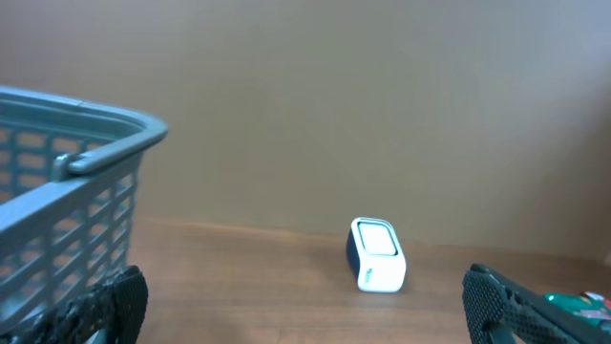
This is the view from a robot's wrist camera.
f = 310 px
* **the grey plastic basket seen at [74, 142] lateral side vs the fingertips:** Left
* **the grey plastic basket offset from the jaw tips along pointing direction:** 23.3 cm
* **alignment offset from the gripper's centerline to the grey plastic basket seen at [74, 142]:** Left by 24.4 cm and down by 4.2 cm
